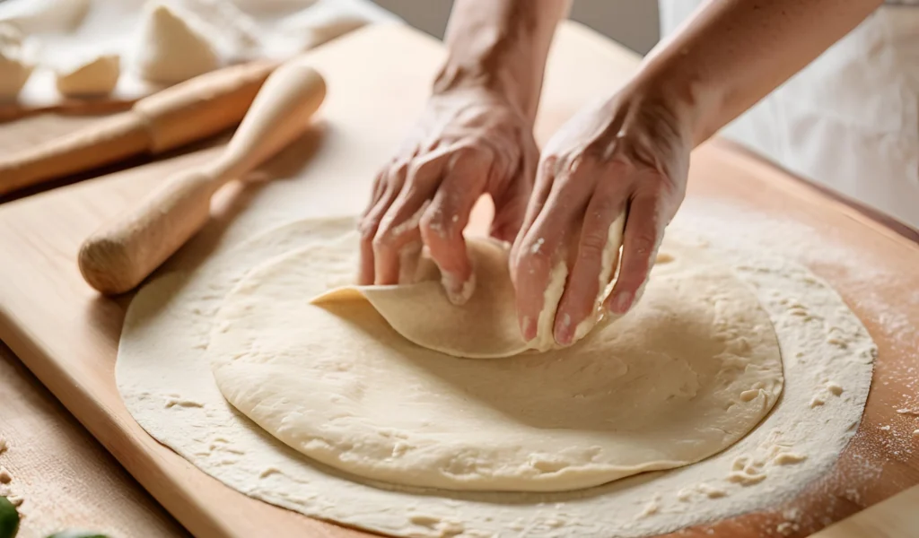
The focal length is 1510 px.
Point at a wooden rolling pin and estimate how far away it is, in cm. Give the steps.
Position in the image: (198, 184)
Edges: (90, 284), (318, 75)
Apparent size = √((318 − 90)² + (284 − 75)²) = 309 px
Physical size ≈ 20.0 cm
Distance from the camera = focal length × physical size ÷ apparent size = 1510 × 20.0 ÷ 309 = 97.7 cm
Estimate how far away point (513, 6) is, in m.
1.039
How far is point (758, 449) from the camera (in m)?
0.826
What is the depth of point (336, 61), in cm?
124.4
